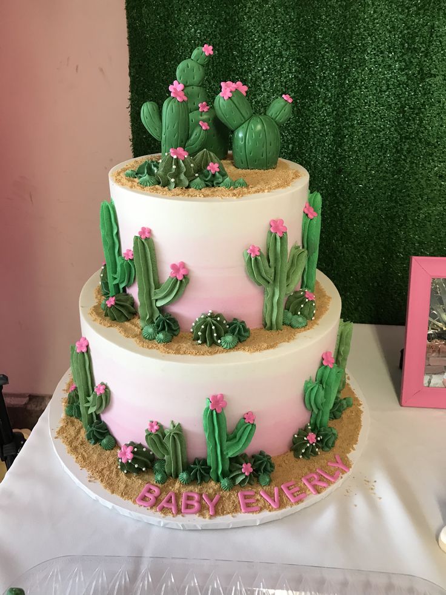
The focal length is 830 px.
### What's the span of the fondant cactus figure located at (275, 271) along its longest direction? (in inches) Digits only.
3.7

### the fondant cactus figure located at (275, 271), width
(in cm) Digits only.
4.8

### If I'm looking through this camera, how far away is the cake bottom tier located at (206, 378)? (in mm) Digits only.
689

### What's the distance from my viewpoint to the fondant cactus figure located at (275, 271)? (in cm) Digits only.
71.4

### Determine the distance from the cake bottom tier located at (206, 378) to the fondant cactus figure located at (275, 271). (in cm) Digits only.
11.0

